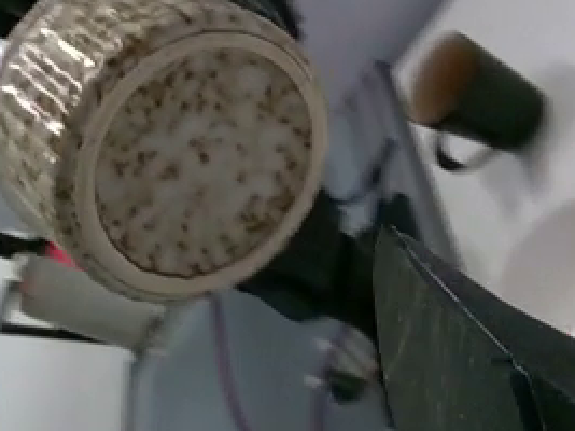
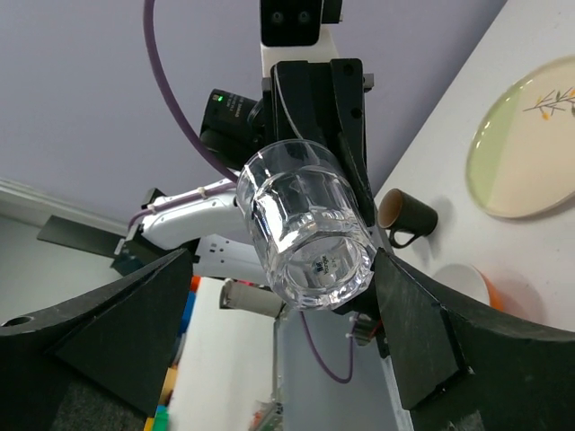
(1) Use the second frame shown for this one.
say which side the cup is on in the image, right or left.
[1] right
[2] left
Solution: [1]
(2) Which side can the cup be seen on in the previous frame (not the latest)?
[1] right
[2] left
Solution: [2]
